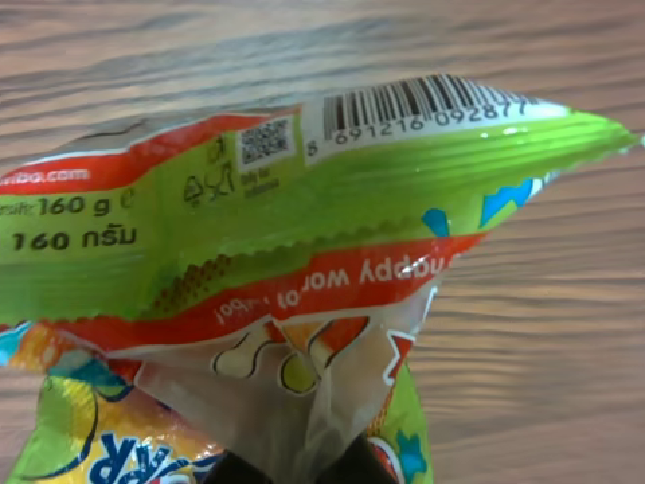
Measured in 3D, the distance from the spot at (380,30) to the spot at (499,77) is 5.9 cm.
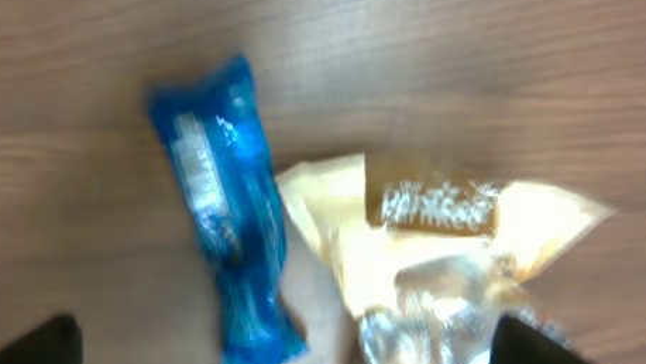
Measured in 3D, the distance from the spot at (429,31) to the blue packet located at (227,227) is 16.2 cm.
